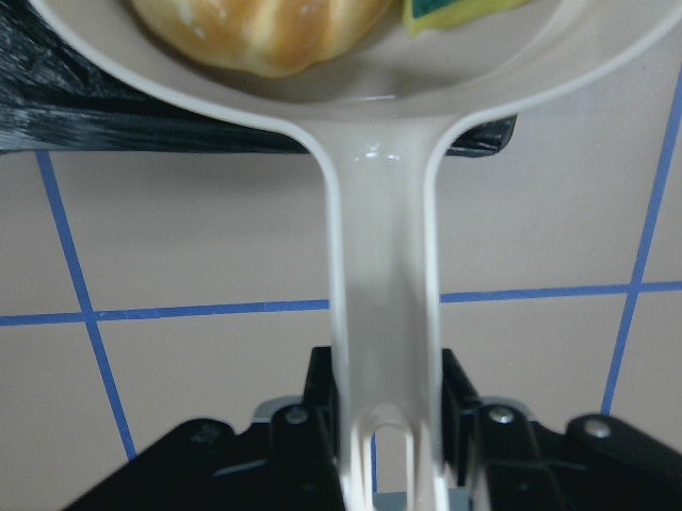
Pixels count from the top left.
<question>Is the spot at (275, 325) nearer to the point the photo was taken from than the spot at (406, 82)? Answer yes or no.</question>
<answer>no</answer>
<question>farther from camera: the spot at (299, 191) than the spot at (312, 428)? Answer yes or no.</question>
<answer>yes</answer>
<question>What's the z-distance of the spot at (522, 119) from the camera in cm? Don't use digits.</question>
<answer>thirty-eight centimetres</answer>
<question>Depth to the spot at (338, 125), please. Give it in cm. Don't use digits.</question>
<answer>fourteen centimetres</answer>
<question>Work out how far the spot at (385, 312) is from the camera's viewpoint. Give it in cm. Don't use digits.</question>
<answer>fourteen centimetres</answer>
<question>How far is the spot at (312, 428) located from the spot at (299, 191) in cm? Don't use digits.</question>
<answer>thirty centimetres</answer>
